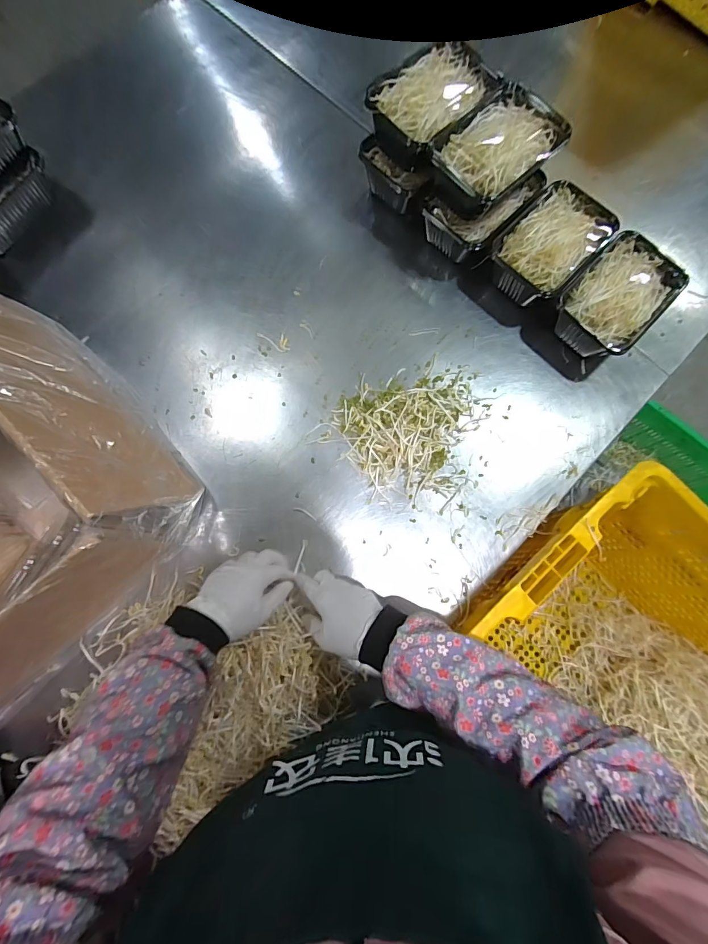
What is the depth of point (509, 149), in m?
0.528
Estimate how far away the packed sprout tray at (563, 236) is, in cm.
61.4
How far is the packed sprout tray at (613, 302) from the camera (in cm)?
60.1
